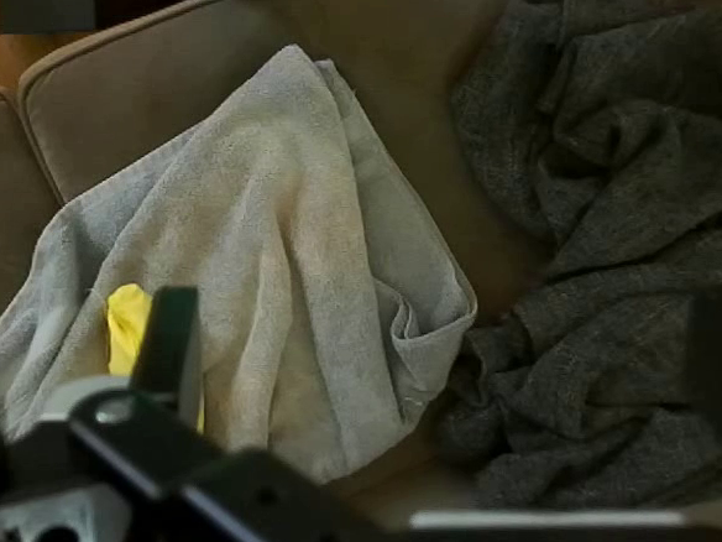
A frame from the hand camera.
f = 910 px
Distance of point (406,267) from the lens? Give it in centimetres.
From the lens, point (406,267) is about 92.6 cm away.
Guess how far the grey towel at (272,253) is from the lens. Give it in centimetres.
In camera coordinates, the grey towel at (272,253) has a depth of 88.3 cm.
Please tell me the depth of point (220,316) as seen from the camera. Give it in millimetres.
The z-distance from the camera to point (220,316) is 902 mm.
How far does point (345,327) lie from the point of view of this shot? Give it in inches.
Point (345,327) appears at a camera distance of 35.8 in.
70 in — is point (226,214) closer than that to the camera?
Yes
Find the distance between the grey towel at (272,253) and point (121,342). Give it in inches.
Taking depth into account, the grey towel at (272,253) and point (121,342) are 6.6 in apart.
